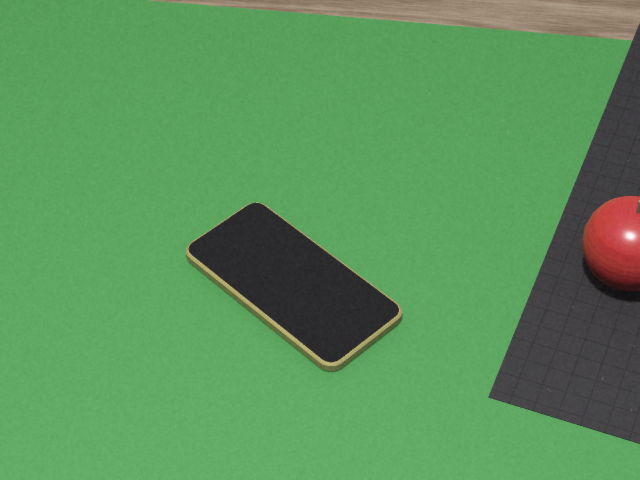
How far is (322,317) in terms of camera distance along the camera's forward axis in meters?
0.977

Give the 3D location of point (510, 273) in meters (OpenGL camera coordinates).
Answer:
(0.130, -0.023, -1.013)

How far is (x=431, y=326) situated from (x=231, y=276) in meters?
0.139

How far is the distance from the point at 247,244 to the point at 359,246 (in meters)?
0.078

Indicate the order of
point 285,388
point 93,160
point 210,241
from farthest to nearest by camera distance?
point 93,160
point 210,241
point 285,388

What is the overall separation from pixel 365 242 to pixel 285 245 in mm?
57

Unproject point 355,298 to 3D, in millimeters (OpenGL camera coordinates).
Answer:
(24, -39, -988)

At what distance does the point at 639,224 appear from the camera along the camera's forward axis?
96.2 cm

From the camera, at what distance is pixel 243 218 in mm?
1040

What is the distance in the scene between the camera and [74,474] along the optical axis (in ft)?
2.964

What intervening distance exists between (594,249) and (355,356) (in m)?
0.172

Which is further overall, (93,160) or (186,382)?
(93,160)

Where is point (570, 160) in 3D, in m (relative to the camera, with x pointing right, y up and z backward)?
(0.184, 0.058, -1.089)

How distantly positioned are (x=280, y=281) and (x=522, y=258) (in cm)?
16.9

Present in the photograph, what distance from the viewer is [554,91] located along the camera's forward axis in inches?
44.96

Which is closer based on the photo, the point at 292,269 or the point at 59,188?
the point at 292,269

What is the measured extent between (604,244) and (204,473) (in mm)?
298

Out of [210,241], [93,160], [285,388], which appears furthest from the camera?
[93,160]

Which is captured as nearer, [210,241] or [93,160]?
[210,241]

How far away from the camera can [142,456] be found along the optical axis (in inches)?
35.91

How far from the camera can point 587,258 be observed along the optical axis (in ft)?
3.231

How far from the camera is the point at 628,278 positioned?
38.12 inches

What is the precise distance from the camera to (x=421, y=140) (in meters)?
1.105
